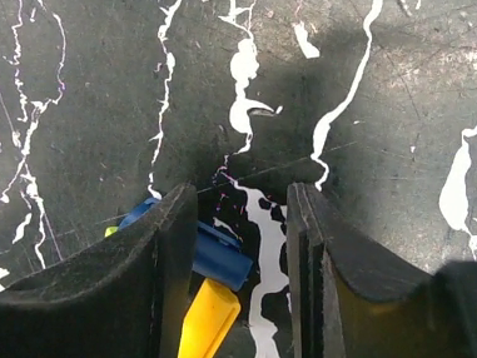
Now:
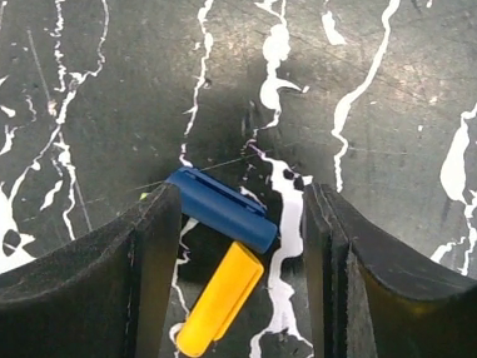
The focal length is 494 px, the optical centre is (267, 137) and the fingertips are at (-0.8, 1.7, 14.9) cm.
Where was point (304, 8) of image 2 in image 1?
[273, 18]
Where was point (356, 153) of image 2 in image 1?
[339, 179]
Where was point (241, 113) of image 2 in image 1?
[209, 138]
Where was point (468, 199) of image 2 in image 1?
[473, 229]
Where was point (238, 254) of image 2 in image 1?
[211, 292]
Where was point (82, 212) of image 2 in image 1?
[53, 245]
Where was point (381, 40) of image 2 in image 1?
[362, 51]
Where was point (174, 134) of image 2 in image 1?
[141, 163]
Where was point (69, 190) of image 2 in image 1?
[39, 223]
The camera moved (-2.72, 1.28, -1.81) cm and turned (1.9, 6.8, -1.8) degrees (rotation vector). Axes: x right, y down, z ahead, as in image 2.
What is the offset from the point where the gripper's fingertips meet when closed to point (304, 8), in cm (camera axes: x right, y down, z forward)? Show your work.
In image 1: (273, 18)
Lens distortion: small
Without the rotation = (273, 18) rotated by (-1.9, -6.8, 1.8) degrees = (218, 34)
Disparity in x = 218 - 304 = -86 px
Pixels from centre = 218 - 267 = -49 px
Depth = (focal length × move right - pixels from centre × move ahead) / disparity = (494 × (-2.72) - (-49) × (-1.81)) / (-86) = (-1343.68 - 88.69) / (-86) = -1432.37 / (-86) = 16.7 cm
Right of the camera = (x - centre x) × depth / focal length = (304 - 267) × 16.7 / 494 = 1.3 cm
Down from the camera = (y - centre y) × depth / focal length = (8 - 137) × 16.7 / 494 = -4.4 cm
Offset = (right, down, depth) - fingertips = (1.3, -4.4, 16.7) - (-0.8, 1.7, 14.9) = (2.1, -6.1, 1.8) cm
Between the fingers? no
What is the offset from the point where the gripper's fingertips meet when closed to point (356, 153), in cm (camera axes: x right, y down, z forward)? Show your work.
In image 1: (339, 179)
Lens distortion: small
Without the rotation = (339, 179) rotated by (-1.9, -6.8, 1.8) degrees = (278, 196)
Disparity in x = 278 - 356 = -78 px
Pixels from centre = 278 - 267 = 11 px
Depth = (focal length × move right - pixels from centre × move ahead) / disparity = (494 × (-2.72) - 11 × (-1.81)) / (-78) = (-1343.68 - (-19.91)) / (-78) = -1323.77 / (-78) = 17.0 cm
Right of the camera = (x - centre x) × depth / focal length = (356 - 267) × 17.0 / 494 = 3.1 cm
Down from the camera = (y - centre y) × depth / focal length = (153 - 137) × 17.0 / 494 = 0.6 cm
Offset = (right, down, depth) - fingertips = (3.1, 0.6, 17.0) - (-0.8, 1.7, 14.9) = (3.9, -1.1, 2.1) cm
Between the fingers? no
